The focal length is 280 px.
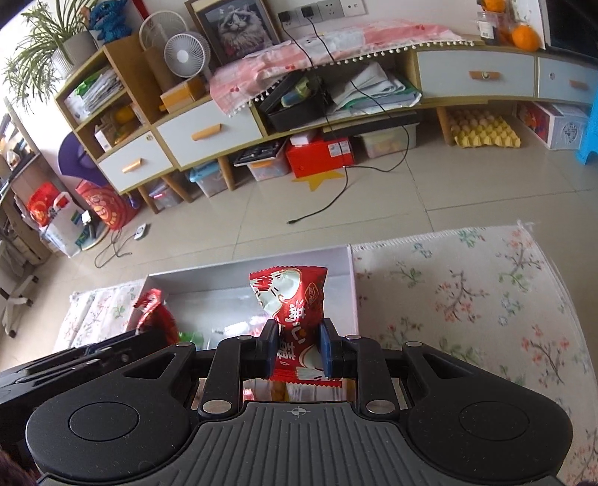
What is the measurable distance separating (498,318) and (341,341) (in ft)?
0.651

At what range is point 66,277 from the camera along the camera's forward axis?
1.306m

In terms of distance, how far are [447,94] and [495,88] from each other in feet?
0.629

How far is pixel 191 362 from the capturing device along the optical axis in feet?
0.267

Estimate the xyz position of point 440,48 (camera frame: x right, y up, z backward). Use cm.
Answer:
(42.4, 63.2, -58.1)

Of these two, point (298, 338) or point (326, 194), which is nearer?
point (298, 338)

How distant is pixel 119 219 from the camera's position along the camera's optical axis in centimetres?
127.7

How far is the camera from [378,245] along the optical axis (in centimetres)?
30.1

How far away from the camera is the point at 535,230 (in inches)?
9.36

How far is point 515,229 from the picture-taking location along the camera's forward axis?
0.250 metres

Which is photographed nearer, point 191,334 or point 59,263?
point 191,334

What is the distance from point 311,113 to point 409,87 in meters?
0.337

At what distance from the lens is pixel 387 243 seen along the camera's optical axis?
0.980 feet

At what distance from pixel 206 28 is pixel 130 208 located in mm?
978

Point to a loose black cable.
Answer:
(336, 198)

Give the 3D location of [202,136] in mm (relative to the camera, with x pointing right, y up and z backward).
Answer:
(-348, 434, -886)

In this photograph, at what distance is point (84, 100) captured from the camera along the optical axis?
28.37 inches

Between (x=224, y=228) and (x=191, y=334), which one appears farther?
(x=224, y=228)

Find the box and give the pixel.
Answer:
(343, 262)
